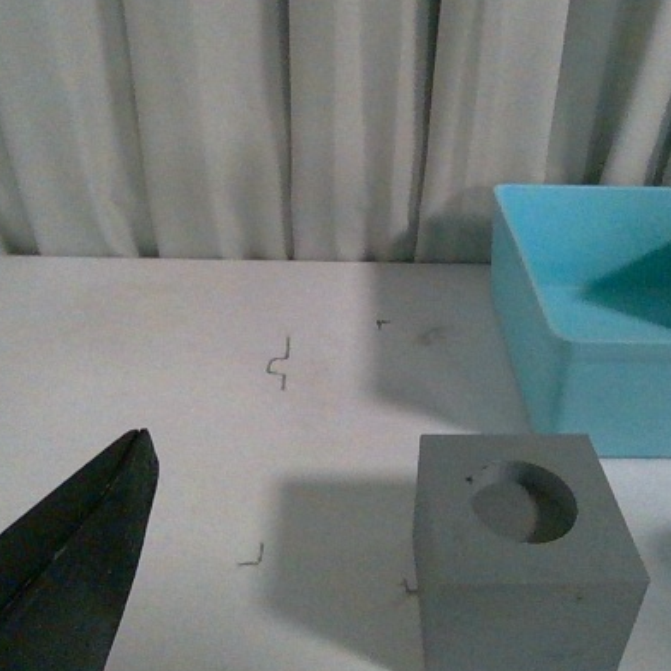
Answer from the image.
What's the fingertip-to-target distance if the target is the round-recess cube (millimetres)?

215 millimeters

